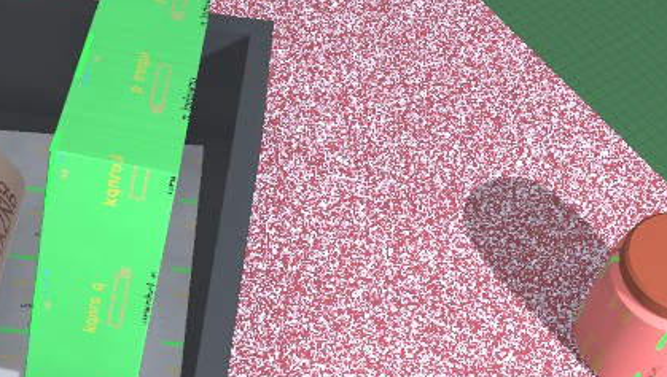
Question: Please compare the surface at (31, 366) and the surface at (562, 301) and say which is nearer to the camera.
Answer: the surface at (31, 366)

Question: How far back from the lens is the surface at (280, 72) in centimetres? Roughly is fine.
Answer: 89 centimetres

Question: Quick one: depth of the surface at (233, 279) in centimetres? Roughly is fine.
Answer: 65 centimetres

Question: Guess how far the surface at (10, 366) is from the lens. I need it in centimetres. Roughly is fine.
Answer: 72 centimetres

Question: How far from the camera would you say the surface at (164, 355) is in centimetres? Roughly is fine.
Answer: 74 centimetres

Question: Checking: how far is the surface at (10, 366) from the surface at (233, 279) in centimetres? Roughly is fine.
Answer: 17 centimetres

